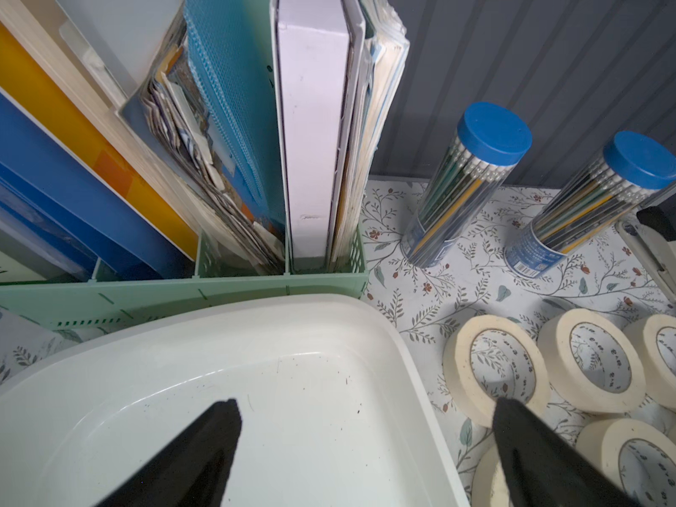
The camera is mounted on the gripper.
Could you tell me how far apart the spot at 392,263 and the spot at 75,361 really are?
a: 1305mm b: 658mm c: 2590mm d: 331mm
d
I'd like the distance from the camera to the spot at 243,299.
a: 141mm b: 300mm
b
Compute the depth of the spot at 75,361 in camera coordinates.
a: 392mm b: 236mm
b
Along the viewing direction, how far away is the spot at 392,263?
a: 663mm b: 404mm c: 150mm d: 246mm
b
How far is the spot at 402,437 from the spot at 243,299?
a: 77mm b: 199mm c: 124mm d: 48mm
b
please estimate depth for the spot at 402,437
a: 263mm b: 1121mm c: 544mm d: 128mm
a
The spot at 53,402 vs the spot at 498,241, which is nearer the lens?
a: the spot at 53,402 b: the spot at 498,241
a
